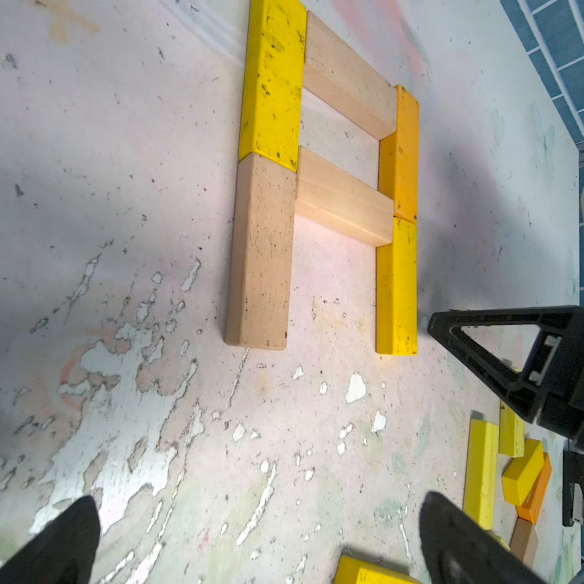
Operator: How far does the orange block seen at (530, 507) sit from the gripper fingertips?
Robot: 44.3 cm
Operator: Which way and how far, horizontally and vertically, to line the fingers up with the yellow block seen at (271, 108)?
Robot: right: 0.6 cm, up: 10.0 cm
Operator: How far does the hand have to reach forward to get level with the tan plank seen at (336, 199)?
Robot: 13.8 cm
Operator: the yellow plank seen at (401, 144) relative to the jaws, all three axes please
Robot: right: 10.3 cm, up: 8.3 cm, forward: 20.0 cm
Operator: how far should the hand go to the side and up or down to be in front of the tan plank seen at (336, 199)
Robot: right: 4.5 cm, up: 5.6 cm
